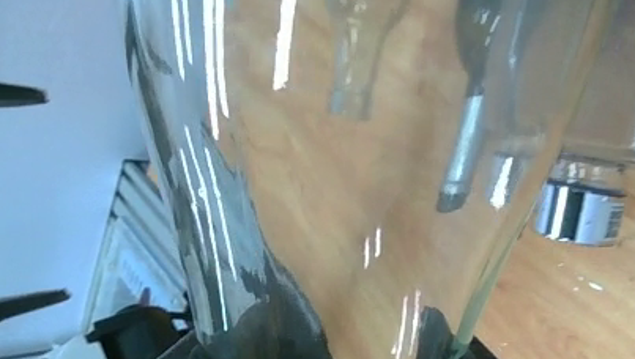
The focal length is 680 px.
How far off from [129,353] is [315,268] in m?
0.49

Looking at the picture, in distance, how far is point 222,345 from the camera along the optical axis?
11.2 centimetres

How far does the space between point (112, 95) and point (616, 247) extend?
59.6 centimetres

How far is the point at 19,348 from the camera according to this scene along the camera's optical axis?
891mm

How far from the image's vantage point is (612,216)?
25.5 cm

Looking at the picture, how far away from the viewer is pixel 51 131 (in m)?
0.79

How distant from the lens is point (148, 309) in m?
0.59

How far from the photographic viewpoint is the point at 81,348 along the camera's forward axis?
21.87 inches

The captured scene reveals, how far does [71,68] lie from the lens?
76.0 centimetres

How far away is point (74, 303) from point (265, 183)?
0.89 meters

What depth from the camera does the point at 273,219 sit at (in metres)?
0.11

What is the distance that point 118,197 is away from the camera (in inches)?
34.11

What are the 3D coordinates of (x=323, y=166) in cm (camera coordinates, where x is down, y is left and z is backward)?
(-0.2, -0.1, -11.1)

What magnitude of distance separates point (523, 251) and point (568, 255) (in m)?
0.03

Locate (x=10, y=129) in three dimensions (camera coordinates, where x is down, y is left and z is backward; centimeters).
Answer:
(-5.2, 32.8, -75.6)

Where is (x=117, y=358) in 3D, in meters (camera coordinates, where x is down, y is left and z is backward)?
(0.146, 0.162, -0.553)
